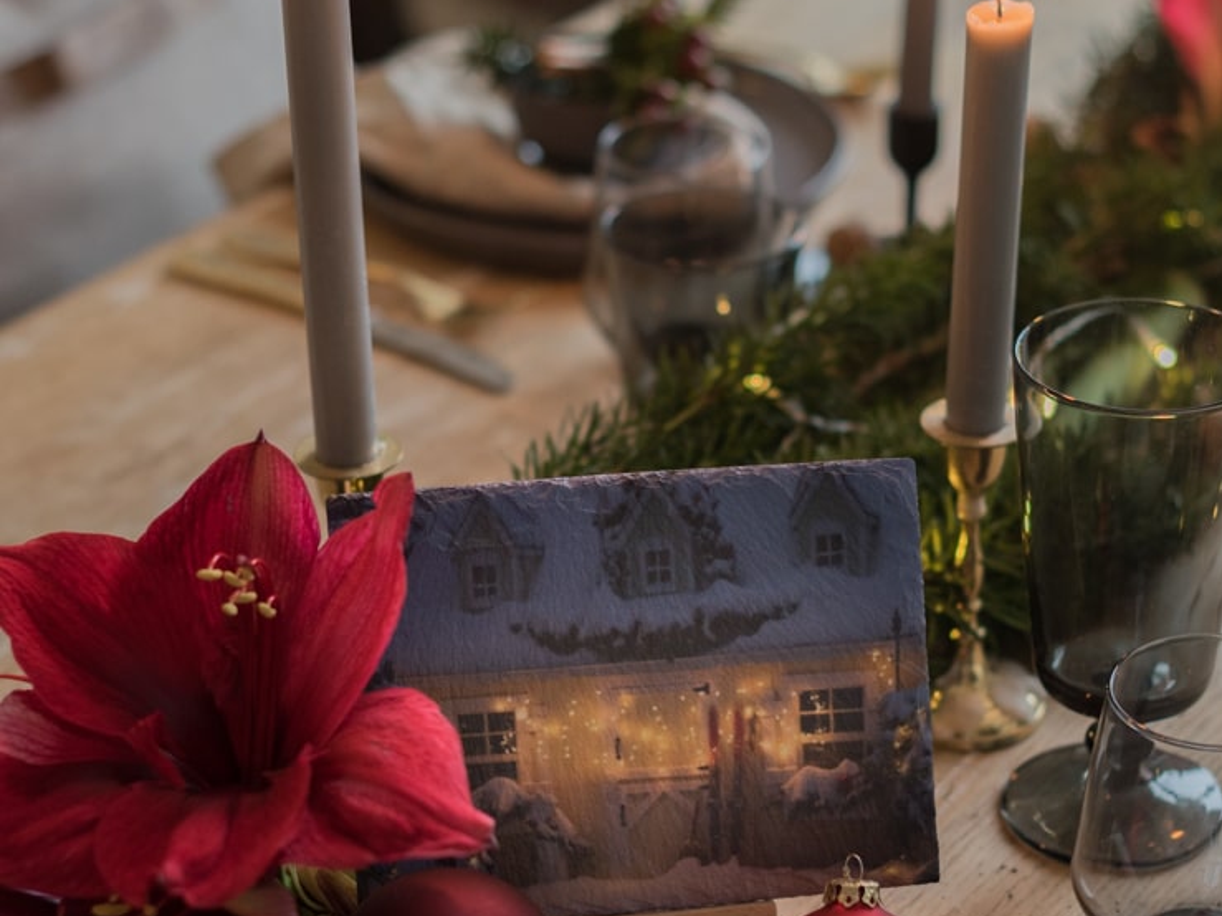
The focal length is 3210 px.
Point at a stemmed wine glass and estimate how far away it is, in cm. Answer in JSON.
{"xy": [1123, 501], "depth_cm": 99.1}
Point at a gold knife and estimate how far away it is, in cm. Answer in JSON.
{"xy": [379, 326], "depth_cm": 132.5}
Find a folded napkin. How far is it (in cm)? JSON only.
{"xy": [429, 143], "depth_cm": 138.7}
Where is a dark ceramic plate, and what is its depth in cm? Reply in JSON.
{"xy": [568, 237], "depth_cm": 137.0}
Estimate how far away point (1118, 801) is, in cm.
92.5
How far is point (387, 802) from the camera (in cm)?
88.6
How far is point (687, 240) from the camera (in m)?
1.224
